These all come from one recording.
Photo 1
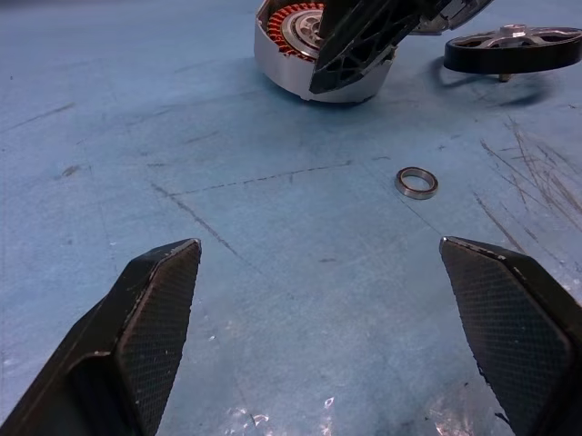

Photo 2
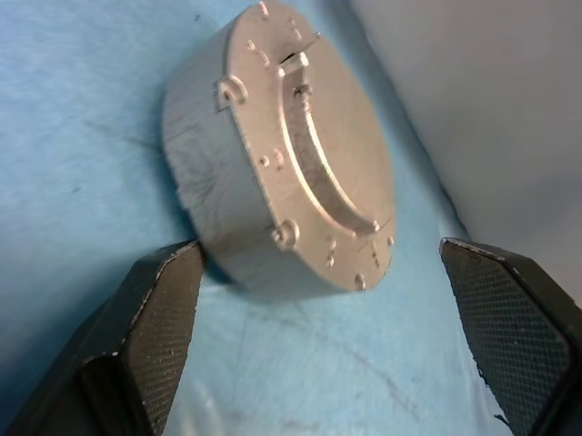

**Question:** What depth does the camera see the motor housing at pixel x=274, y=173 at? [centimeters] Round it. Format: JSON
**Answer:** {"estimate_cm": 9}

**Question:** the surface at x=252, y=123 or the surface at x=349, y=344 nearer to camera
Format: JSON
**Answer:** {"estimate": "surface at x=252, y=123"}

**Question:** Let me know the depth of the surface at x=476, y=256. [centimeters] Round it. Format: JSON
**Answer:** {"estimate_cm": 9}

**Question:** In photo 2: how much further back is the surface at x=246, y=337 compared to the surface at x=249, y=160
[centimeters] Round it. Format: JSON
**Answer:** {"estimate_cm": 3}

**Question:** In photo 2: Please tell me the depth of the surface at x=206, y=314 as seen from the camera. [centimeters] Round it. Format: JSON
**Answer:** {"estimate_cm": 10}

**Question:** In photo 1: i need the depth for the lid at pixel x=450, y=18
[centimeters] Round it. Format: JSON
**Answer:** {"estimate_cm": 19}

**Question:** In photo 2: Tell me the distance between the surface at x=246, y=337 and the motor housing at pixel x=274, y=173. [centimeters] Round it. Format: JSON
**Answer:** {"estimate_cm": 5}

